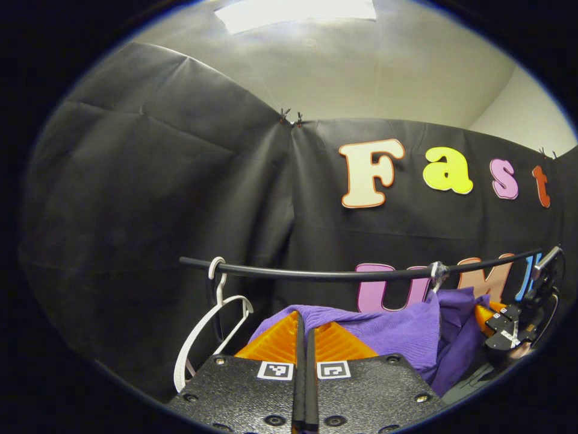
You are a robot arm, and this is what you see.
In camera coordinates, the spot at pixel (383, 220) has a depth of 63.0 centimeters.
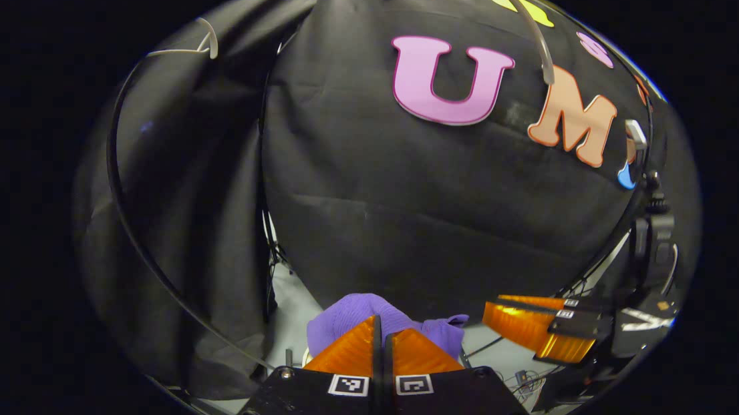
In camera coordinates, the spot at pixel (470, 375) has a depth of 5.3 centimeters.
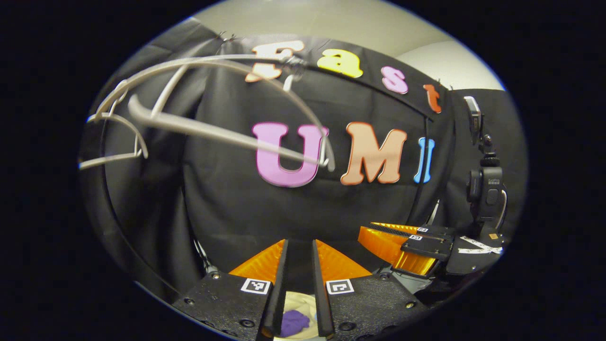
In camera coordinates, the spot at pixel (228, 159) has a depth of 54.9 centimeters.
